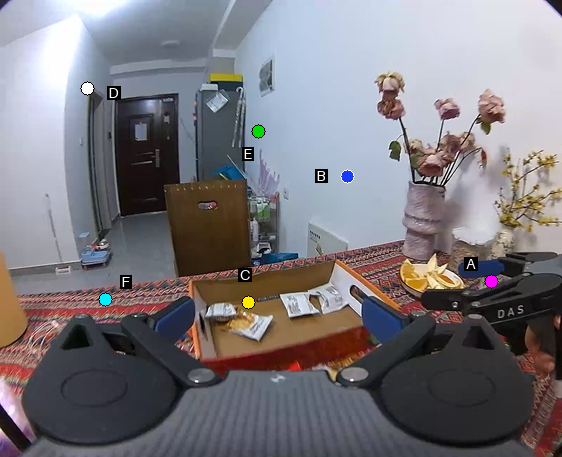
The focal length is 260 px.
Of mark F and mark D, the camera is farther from mark D.
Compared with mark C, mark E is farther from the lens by 191.9 cm.
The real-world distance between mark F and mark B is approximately 118.0 cm.
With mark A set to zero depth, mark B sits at 80.0 cm.
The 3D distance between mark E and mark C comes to 224.8 cm.
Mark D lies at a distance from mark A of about 385.3 cm.
